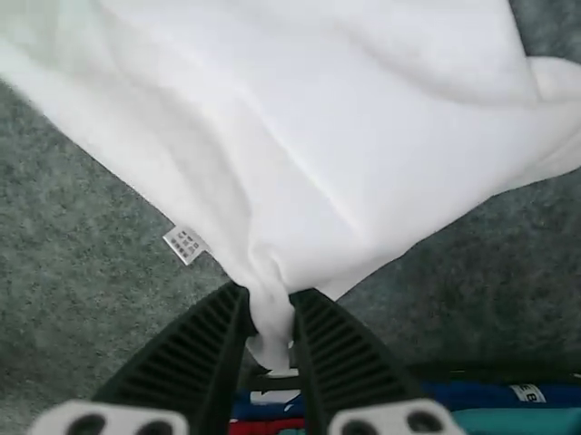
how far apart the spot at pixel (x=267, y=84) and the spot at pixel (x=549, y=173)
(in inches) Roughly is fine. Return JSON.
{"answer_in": 4}

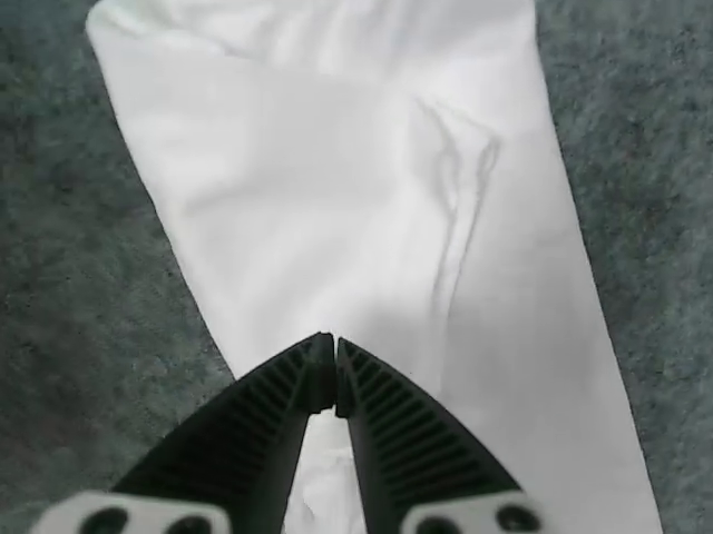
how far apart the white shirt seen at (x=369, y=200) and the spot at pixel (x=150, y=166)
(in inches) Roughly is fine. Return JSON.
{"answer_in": 3}

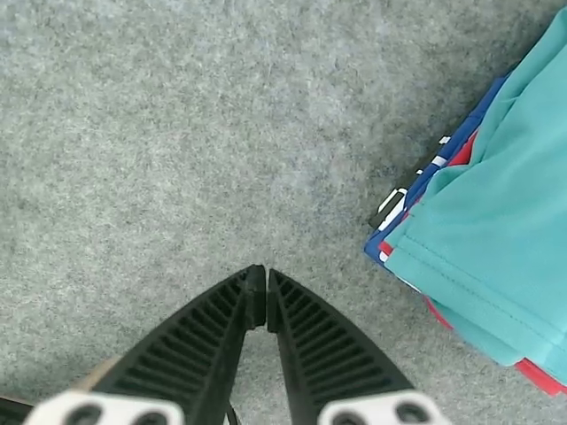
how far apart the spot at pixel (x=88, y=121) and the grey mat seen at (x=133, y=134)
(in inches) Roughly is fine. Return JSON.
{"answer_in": 1}

